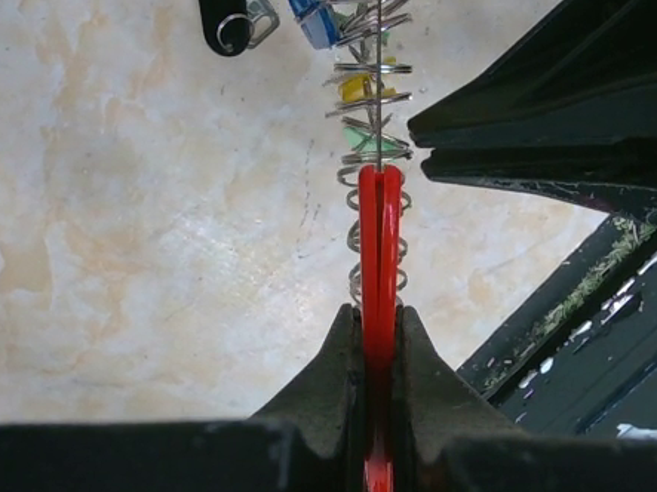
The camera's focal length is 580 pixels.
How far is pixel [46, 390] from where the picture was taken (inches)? 14.4 in
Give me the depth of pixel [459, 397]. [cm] 8.7 cm
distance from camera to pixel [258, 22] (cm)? 27.9 cm
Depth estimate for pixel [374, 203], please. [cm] 9.6 cm
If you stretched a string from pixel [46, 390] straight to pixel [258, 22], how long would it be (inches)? 9.9 in
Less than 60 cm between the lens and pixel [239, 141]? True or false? true
